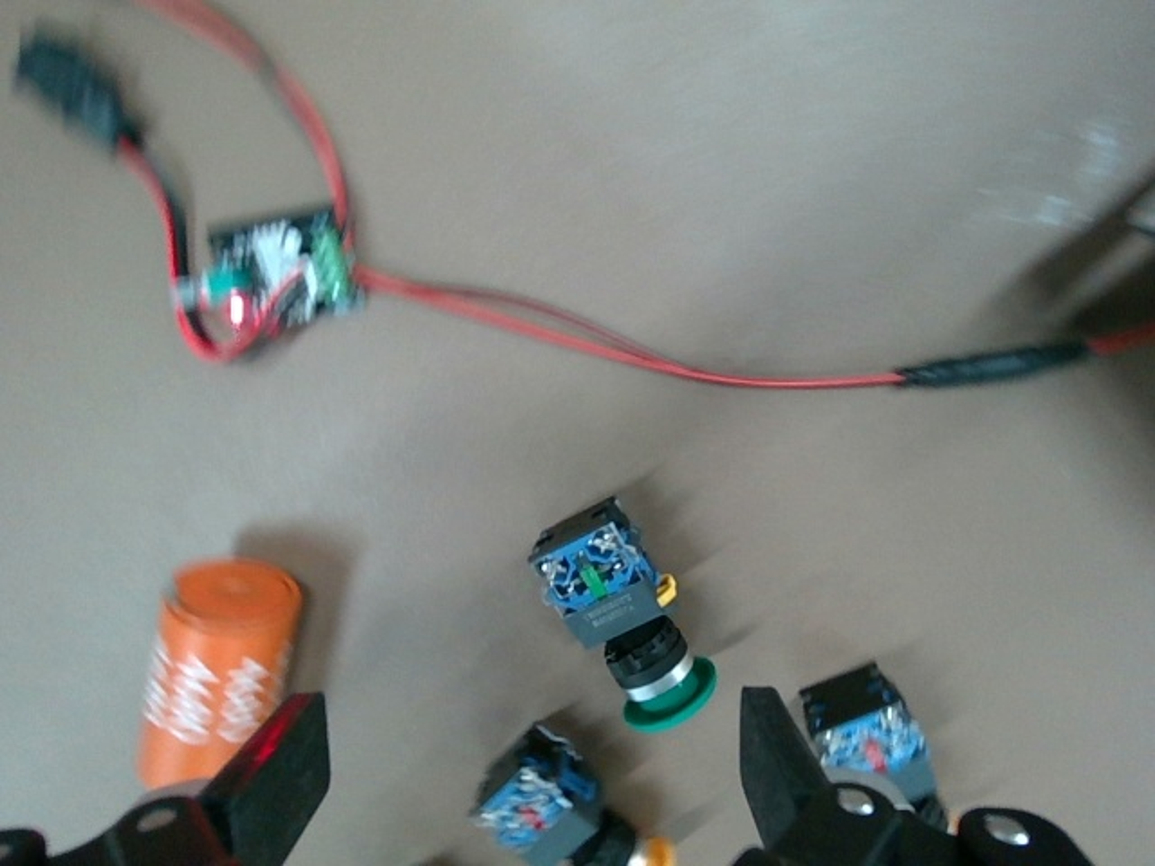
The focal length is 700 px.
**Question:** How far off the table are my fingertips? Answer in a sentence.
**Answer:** I'd estimate 10.5 cm.

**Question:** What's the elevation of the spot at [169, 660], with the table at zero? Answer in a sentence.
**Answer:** Its height is 4.1 cm.

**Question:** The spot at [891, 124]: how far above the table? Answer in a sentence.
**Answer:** Its height is 0.0 cm.

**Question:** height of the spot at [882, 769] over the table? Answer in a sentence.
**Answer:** Its height is 3.1 cm.

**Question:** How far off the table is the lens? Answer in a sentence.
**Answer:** The camera is at 24.7 cm.

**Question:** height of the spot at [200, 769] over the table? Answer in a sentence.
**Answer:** It's 4.1 cm up.

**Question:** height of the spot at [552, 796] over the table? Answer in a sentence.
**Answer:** Its height is 2.6 cm.

